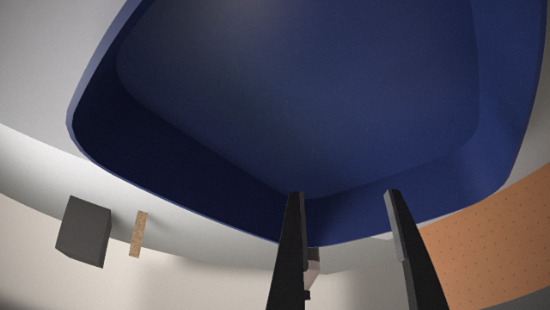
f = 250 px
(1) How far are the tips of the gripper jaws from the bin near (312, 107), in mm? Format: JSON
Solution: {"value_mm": 77}
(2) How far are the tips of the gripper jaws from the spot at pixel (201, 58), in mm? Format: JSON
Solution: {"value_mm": 120}
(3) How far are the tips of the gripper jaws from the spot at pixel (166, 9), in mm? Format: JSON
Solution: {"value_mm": 145}
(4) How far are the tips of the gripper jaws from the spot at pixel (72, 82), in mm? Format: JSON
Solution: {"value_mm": 224}
